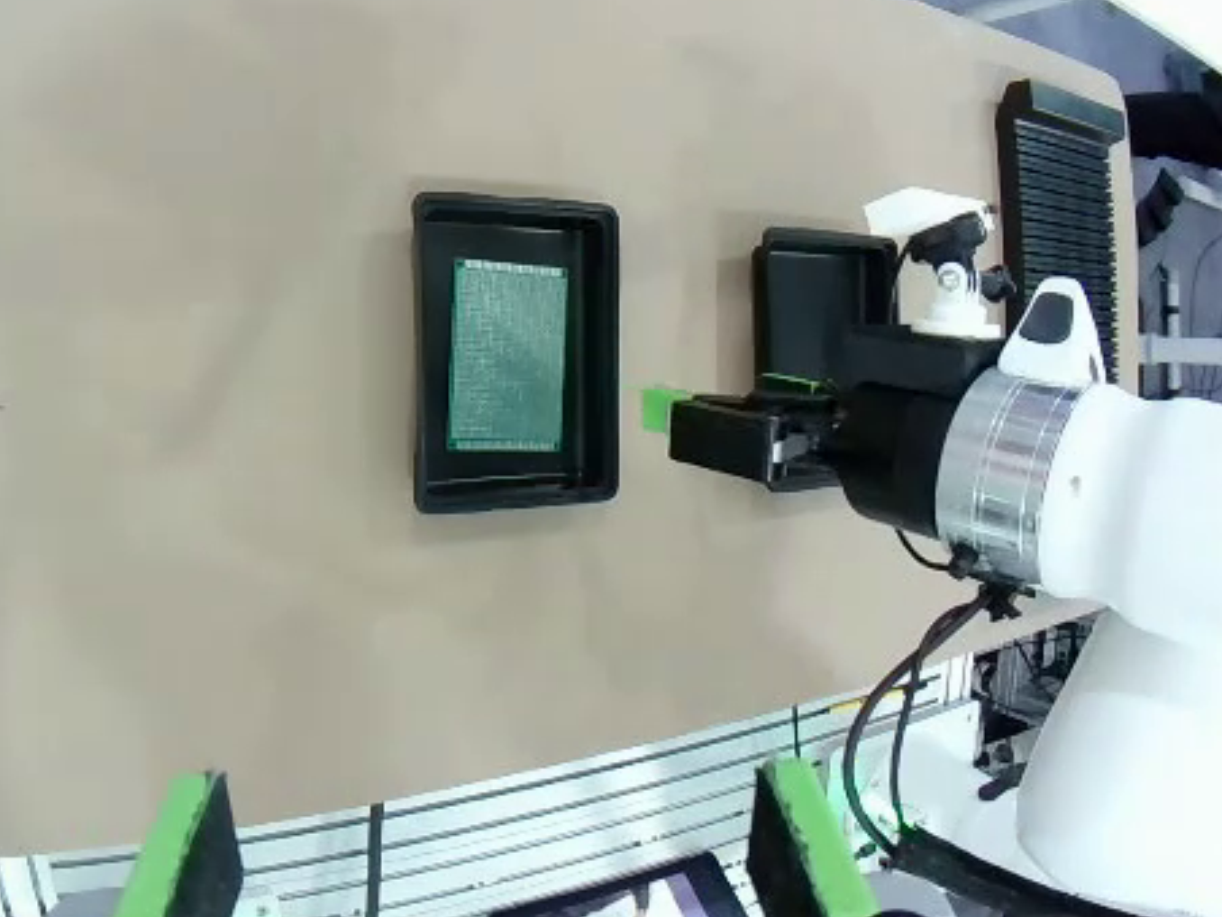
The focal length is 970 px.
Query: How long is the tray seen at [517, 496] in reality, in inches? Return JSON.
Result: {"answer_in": 7}
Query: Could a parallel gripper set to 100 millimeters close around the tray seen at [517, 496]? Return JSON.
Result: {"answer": false}
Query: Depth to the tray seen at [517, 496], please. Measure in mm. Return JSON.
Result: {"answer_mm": 601}
